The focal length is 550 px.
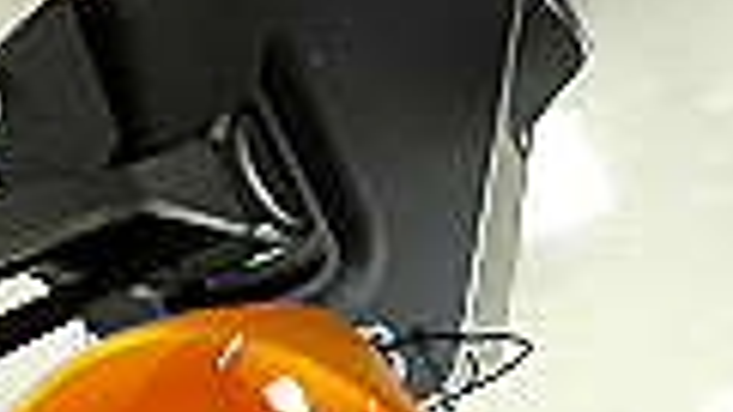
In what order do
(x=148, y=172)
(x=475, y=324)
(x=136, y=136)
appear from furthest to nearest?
(x=136, y=136) → (x=475, y=324) → (x=148, y=172)

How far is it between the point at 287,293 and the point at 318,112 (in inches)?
6.36

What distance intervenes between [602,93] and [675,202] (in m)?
0.155

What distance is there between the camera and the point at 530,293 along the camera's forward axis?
0.747 m

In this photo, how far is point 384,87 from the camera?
0.445 metres

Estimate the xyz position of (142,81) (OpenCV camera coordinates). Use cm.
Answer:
(-25.1, -14.0, 59.8)

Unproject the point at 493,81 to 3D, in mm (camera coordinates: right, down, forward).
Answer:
(94, -93, 418)

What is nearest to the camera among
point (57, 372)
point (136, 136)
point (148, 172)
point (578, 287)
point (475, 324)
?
point (57, 372)

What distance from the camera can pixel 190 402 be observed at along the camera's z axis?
0.165m

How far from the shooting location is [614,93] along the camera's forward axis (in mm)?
672

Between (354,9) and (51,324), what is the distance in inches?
12.69

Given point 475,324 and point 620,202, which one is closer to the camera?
point 475,324

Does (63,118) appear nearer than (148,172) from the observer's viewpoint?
No

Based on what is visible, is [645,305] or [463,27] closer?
[463,27]

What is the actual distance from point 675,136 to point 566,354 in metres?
0.306

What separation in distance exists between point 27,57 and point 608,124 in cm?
69.4

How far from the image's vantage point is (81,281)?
0.317 metres

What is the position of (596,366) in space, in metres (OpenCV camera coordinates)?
(0.299, 0.210, 0.739)

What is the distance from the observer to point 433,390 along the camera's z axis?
45.6 cm

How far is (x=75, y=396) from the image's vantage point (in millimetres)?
129

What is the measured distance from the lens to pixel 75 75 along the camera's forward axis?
0.587 metres

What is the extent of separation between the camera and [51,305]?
292 millimetres

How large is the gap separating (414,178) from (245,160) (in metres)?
0.135
